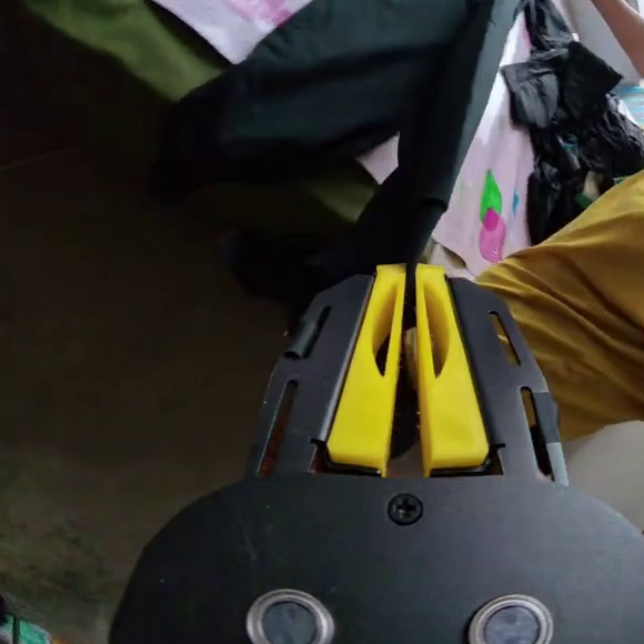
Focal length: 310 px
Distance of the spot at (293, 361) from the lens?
I'd say 8.8 centimeters.

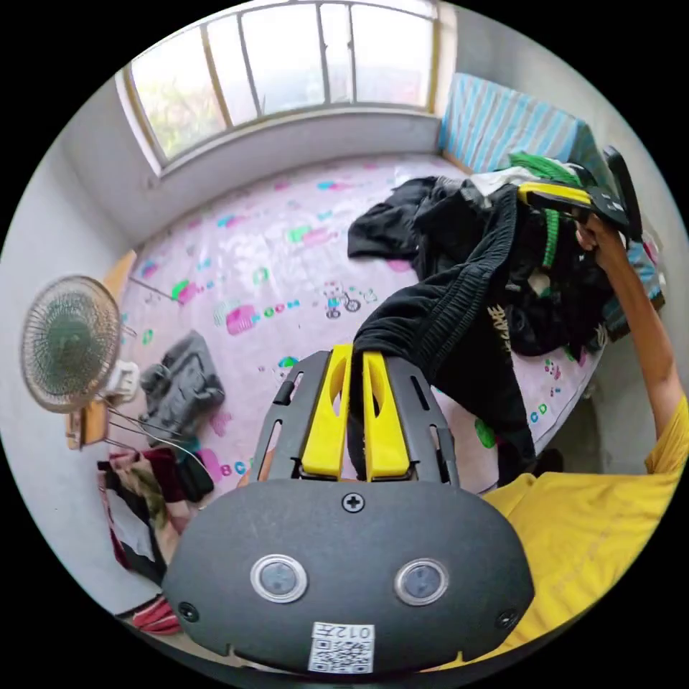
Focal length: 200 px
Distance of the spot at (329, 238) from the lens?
I'd say 95.2 centimeters.

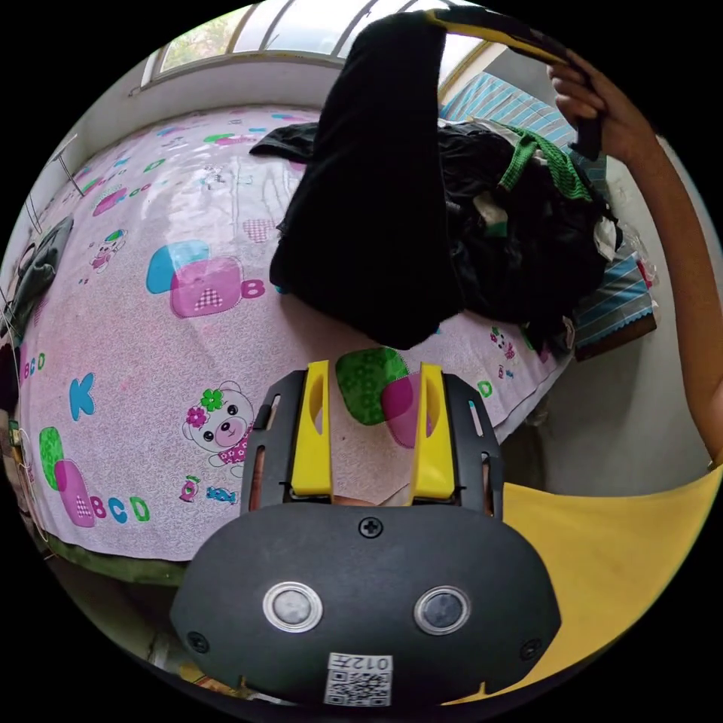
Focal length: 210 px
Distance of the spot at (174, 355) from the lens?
I'd say 27.2 centimeters.

